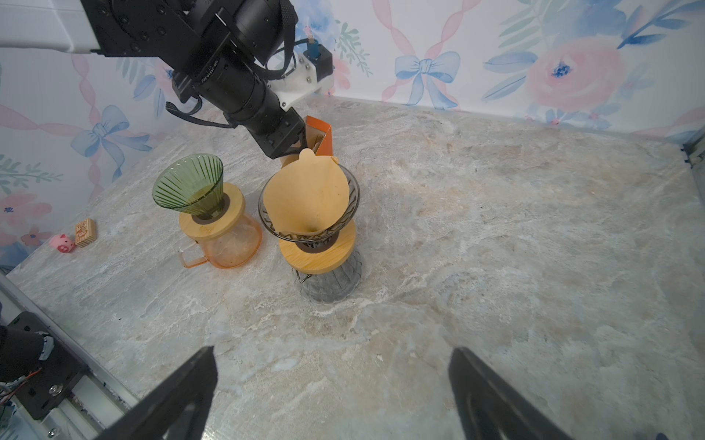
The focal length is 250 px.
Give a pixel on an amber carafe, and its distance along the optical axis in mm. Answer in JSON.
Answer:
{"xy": [232, 248], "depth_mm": 394}

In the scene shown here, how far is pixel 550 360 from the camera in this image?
29.9 cm

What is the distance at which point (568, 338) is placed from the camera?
308mm

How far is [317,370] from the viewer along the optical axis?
0.329 metres

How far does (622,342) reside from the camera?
299 mm

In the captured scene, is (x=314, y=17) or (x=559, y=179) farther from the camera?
(x=314, y=17)

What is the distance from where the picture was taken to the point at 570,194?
420mm

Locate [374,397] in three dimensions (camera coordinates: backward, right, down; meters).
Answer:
(-0.304, 0.050, 0.205)

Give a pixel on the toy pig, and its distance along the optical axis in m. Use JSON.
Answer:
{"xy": [62, 242], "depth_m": 0.495}

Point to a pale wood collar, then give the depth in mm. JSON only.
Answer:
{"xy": [232, 213], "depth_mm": 370}

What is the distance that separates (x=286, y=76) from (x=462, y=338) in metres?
0.400

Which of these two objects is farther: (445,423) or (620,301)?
(620,301)

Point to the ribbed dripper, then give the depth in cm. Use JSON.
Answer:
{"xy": [188, 182], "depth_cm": 37.4}

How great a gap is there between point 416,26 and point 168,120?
0.751 meters

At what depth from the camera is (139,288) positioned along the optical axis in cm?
43.8

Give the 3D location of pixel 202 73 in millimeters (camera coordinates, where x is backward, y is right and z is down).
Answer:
(-245, -130, -136)

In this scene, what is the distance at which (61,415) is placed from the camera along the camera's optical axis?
0.340m

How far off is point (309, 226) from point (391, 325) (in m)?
0.175

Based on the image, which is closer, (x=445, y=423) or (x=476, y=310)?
(x=445, y=423)

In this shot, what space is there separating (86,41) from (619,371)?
0.605 meters

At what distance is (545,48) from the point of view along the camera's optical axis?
466 millimetres
